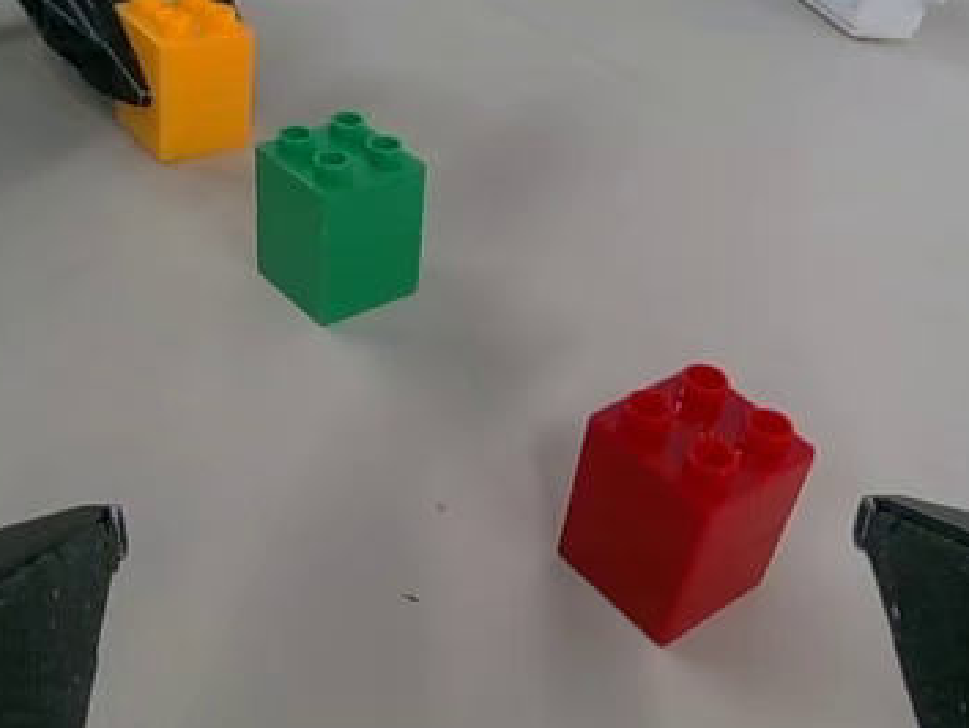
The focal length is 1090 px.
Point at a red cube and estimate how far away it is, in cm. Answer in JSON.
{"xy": [682, 499], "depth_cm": 19.4}
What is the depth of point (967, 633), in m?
0.084
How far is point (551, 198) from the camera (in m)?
0.341
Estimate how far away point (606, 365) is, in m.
0.279
